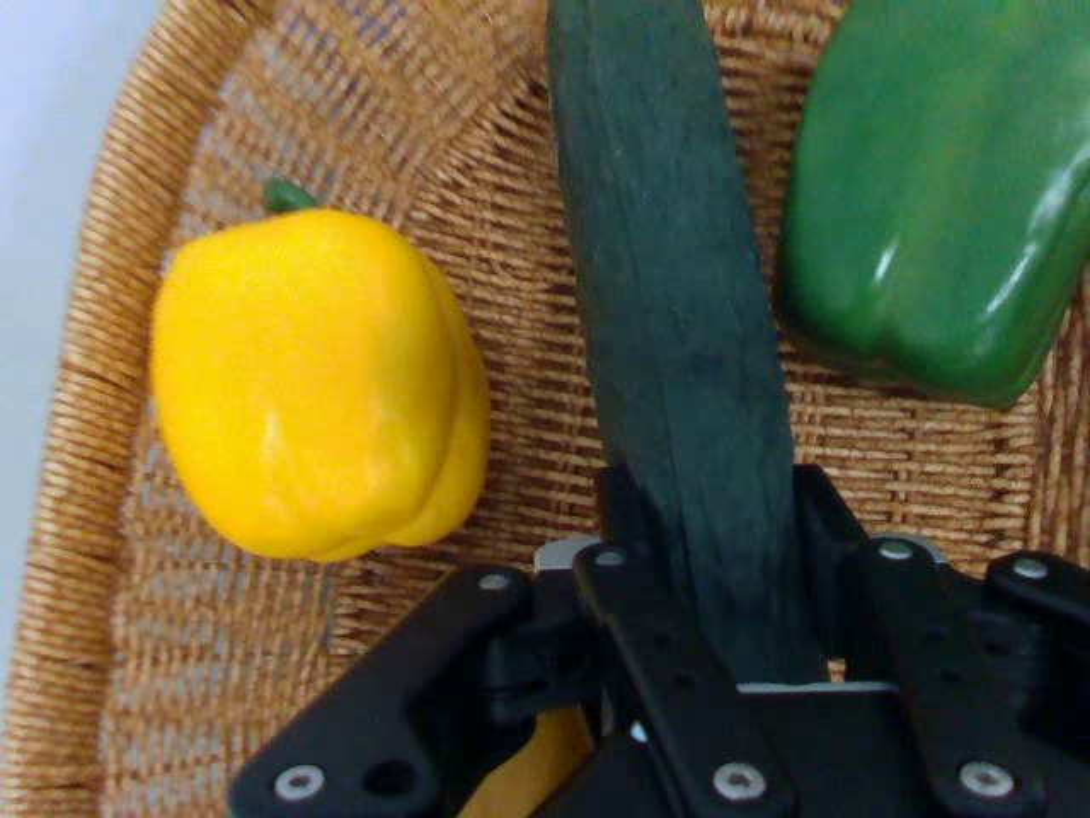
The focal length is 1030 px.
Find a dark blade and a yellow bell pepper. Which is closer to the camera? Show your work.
Dark blade: pixel (673, 324), depth ≈ 17.6 cm
Yellow bell pepper: pixel (315, 384), depth ≈ 21.9 cm
Compare the depths: 17.6 < 21.9
Closer to the camera: dark blade
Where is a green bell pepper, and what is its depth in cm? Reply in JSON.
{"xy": [946, 190], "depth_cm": 19.3}
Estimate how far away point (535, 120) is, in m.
0.28
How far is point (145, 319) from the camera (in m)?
0.25
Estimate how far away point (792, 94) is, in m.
0.26
